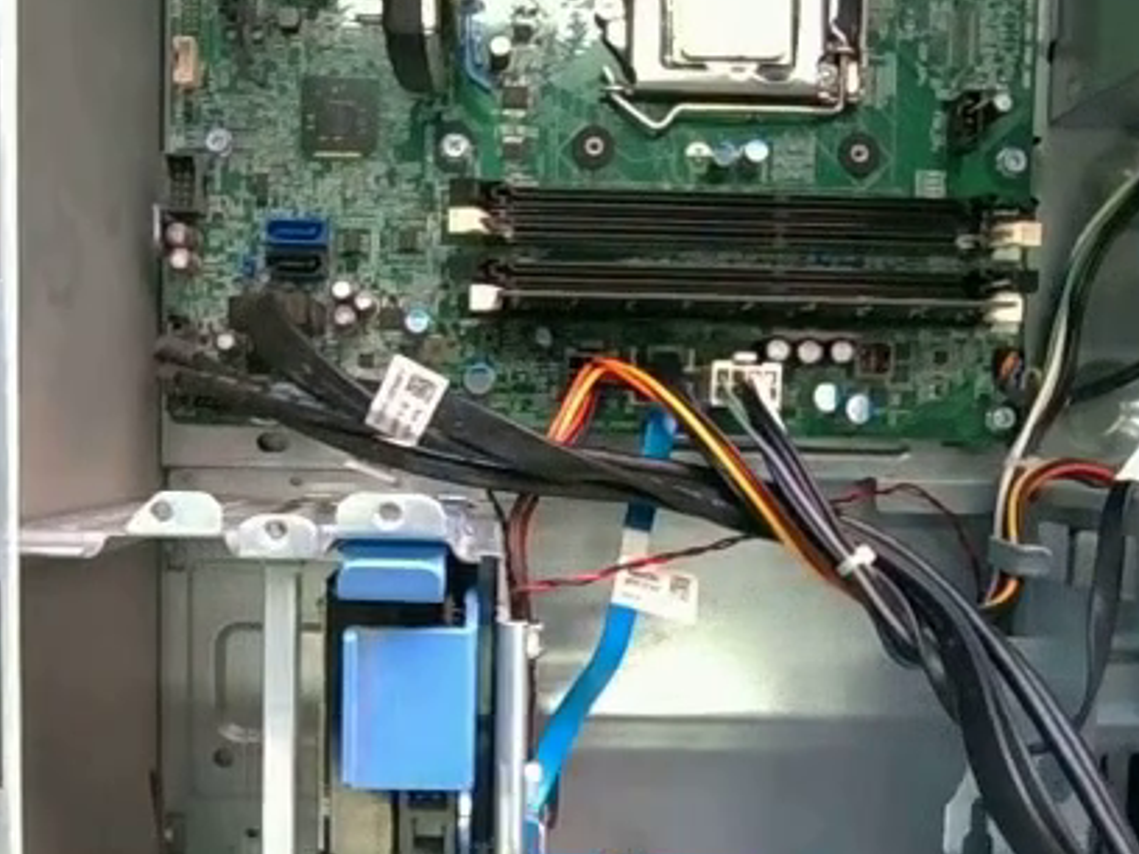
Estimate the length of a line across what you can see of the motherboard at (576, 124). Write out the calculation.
Actual span ~ 24.4 cm
Edges: (165, 115), (1030, 134)
Span in the image = sqrt((1030 - 165)**2 + (134 - 115)**2) = 865 px
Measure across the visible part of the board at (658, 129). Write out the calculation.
Actual span ~ 24.4 cm
Edges: (165, 123), (1030, 134)
Span in the image = sqrt((1030 - 165)**2 + (134 - 123)**2) = 865 px
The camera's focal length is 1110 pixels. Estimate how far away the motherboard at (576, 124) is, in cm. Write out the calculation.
Depth = focal length * actual span / span in the image = 1110 * 24.4 / 865 = 31.3 cm
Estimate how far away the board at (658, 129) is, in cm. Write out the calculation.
Depth = focal length * actual span / span in the image = 1110 * 24.4 / 865 = 31.3 cm
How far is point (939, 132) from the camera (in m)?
0.31
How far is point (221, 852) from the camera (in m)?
0.33
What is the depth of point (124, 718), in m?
0.29
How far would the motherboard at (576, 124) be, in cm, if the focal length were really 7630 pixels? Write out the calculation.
Depth = focal length * actual span / span in the image = 7630 * 24.4 / 865 = 215.2 cm
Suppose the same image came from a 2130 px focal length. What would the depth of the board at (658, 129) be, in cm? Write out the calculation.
Depth = focal length * actual span / span in the image = 2130 * 24.4 / 865 = 60.1 cm
